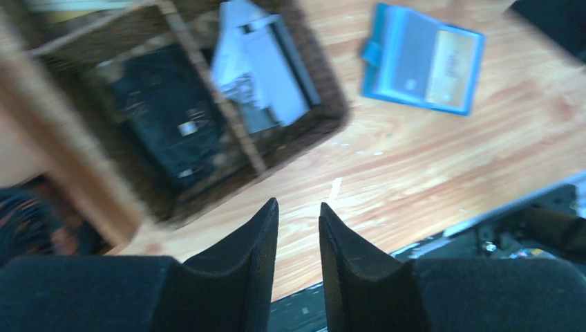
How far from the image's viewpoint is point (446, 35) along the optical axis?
0.35 meters

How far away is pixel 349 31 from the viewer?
330 mm

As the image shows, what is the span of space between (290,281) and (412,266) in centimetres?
35.4

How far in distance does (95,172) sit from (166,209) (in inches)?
3.33

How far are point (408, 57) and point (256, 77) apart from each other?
17.9 centimetres

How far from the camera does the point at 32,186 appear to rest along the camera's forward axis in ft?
0.70

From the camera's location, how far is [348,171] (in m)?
0.36

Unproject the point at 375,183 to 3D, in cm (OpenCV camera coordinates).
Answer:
(9.7, 1.8, 37.4)

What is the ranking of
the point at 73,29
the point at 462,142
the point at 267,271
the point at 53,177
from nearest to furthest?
the point at 267,271 < the point at 53,177 < the point at 73,29 < the point at 462,142

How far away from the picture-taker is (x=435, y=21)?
344 mm

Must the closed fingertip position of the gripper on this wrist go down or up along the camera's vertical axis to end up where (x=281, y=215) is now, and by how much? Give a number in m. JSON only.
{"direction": "down", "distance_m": 0.035}

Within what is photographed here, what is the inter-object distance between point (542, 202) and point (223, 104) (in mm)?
506

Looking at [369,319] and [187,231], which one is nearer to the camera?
[369,319]

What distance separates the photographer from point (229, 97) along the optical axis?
0.890ft

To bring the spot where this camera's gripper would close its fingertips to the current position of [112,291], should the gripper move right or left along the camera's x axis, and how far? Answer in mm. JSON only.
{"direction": "left", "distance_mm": 19}

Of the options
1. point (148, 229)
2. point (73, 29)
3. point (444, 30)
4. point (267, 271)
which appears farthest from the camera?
point (444, 30)

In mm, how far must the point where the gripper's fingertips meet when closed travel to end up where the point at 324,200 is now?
212

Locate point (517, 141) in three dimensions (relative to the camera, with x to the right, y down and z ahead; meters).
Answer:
(0.318, -0.040, 0.429)

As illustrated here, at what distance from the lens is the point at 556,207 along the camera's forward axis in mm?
467

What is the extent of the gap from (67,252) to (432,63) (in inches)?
15.99

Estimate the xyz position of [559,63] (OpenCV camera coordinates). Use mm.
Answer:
(377, -153, 425)

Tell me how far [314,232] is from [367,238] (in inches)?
2.96

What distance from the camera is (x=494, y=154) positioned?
1.380ft

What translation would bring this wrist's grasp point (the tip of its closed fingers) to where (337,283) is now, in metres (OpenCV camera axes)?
(0.010, 0.009, -0.077)

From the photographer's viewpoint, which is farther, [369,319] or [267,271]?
[267,271]

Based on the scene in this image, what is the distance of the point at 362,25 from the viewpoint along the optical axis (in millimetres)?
332
